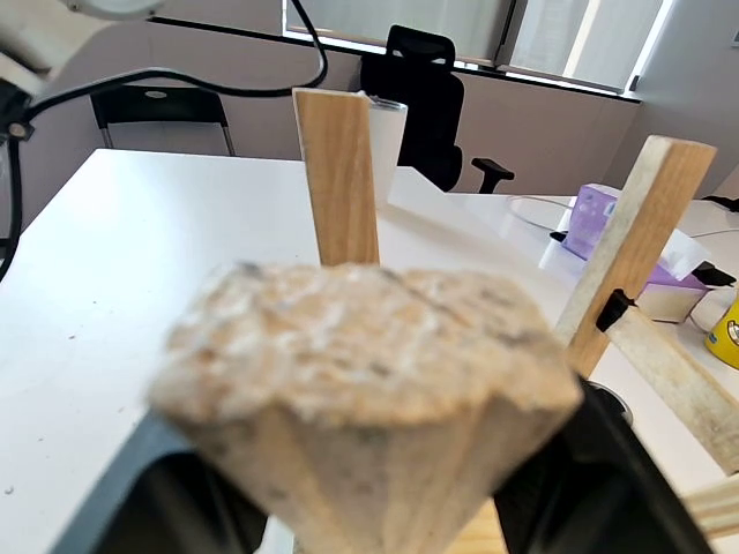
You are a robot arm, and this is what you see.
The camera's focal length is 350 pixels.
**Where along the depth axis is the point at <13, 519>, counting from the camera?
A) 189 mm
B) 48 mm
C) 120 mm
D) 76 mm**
A

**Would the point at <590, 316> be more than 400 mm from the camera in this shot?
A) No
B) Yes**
A

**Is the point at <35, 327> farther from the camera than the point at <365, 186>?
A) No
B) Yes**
B

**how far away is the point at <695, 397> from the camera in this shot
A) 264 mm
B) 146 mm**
B

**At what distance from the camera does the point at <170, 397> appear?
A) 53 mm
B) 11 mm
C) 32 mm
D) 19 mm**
A

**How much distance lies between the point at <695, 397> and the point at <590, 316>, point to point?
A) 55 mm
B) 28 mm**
A

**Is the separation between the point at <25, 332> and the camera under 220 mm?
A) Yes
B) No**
B

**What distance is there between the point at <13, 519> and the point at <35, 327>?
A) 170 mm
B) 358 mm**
A

